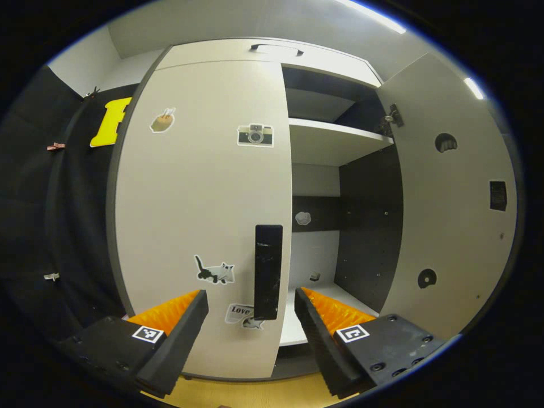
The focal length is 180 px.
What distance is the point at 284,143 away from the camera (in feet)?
0.756

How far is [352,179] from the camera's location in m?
0.488

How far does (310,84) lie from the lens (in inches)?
12.56

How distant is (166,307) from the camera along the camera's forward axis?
0.307ft

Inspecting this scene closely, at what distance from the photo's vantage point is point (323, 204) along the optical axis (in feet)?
1.929

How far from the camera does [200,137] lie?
214mm

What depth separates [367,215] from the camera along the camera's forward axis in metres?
0.417

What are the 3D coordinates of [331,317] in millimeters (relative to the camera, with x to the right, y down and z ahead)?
(42, 83, 92)

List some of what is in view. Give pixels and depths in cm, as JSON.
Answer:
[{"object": "shoe cabinet", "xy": [325, 141], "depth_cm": 34.2}]

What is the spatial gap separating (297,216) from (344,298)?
32.8 cm

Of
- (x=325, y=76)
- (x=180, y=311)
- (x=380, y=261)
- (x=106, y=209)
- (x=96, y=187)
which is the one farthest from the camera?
(x=96, y=187)

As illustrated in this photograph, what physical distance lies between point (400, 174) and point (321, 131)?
0.184 metres

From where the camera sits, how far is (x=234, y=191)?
0.715 feet

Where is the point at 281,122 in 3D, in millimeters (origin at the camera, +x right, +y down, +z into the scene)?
(16, -129, 231)

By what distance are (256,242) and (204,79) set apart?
0.299m

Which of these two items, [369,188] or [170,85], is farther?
[369,188]

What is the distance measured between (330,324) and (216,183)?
203mm

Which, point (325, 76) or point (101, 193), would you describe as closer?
point (325, 76)
